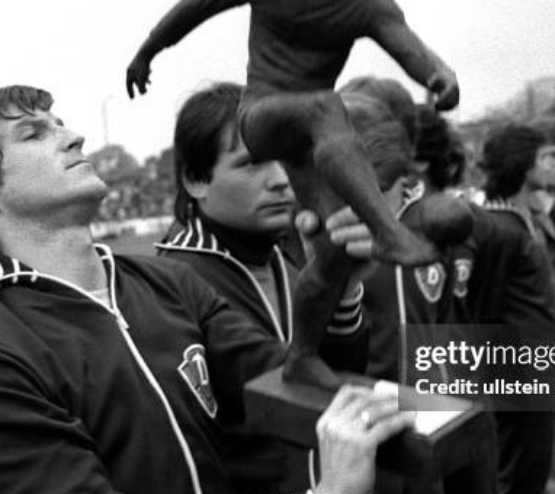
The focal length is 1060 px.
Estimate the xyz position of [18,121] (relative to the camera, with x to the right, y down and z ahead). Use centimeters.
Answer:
(-43, -21, 179)

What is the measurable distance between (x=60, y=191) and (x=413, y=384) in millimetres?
1198

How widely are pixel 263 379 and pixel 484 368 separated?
1155 mm

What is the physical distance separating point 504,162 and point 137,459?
267 centimetres

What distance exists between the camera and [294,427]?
153 centimetres

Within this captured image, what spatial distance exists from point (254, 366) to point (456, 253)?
1844 millimetres

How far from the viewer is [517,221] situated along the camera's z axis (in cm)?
390

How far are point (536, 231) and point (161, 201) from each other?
3087 centimetres

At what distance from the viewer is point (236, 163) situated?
234 centimetres

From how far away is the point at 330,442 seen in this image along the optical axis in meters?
1.36

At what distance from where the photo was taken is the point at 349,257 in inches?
54.4

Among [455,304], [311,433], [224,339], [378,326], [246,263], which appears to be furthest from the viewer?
[455,304]

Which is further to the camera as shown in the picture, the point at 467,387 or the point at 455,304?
the point at 455,304

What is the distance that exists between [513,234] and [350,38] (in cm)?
254

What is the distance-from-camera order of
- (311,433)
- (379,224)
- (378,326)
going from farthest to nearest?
(378,326), (311,433), (379,224)

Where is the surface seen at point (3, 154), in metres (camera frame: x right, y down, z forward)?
(-0.45, -0.15, 1.75)

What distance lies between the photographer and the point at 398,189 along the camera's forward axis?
2.80 m

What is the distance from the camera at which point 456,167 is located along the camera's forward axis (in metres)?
3.67

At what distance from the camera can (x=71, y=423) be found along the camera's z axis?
1.51 m

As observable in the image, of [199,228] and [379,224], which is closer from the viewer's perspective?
[379,224]

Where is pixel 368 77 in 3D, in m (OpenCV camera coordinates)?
(0.21, -0.39, 2.43)

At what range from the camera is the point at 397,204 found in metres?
2.69

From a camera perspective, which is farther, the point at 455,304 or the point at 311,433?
the point at 455,304
